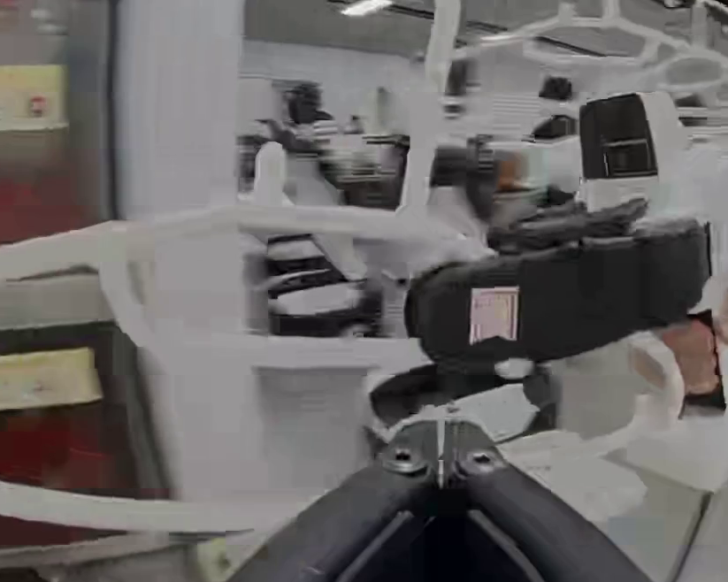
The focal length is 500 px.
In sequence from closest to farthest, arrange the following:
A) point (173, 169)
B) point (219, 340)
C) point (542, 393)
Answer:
point (173, 169), point (219, 340), point (542, 393)

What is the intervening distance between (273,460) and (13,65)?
1.604m

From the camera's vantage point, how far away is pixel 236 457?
57.72 inches

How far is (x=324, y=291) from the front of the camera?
2928 mm

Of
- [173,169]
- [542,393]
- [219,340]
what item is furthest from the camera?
[542,393]

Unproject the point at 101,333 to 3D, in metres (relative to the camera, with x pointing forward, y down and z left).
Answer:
(0.985, 0.104, 0.553)

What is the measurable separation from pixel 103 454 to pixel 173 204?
61.9cm

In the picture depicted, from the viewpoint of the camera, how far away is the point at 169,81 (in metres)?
1.096

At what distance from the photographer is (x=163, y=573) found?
4.114 ft

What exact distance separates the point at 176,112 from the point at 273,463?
1.346 meters

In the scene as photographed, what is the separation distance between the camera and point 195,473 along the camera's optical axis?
1.401 metres

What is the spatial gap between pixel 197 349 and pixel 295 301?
5.169 ft

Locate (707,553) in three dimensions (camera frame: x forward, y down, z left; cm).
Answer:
(116.7, 85.1, -97.9)

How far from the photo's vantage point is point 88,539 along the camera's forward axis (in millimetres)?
1091

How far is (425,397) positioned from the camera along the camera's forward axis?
1.812 meters

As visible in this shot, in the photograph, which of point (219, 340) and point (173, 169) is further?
point (219, 340)

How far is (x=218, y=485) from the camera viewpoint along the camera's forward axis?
1.455m

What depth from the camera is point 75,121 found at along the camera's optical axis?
0.847 m

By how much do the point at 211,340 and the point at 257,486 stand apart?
0.529m

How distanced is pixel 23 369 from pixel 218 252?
56.9 centimetres

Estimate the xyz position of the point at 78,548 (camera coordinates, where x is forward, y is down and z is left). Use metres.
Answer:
(1.080, 0.678, 0.741)
